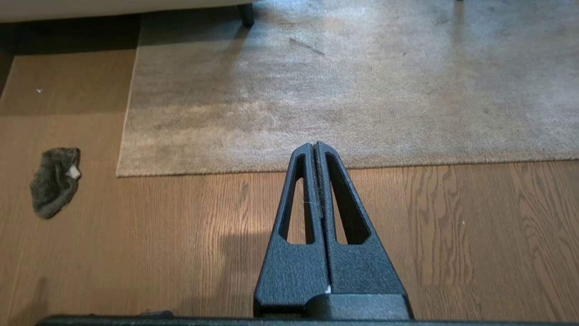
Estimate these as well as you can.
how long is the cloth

About 0.190 meters

